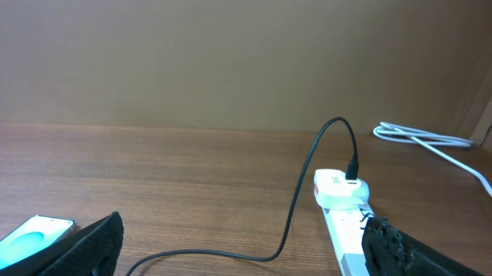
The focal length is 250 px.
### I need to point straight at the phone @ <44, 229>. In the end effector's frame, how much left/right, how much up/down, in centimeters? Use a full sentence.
The in-plane displacement from the gripper axis to the phone @ <44, 229> amounts to 25.9 centimeters left and 17.1 centimeters down.

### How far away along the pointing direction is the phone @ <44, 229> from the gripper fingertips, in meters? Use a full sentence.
Along where the gripper points, the separation between its tips and the phone @ <44, 229> is 0.168 meters.

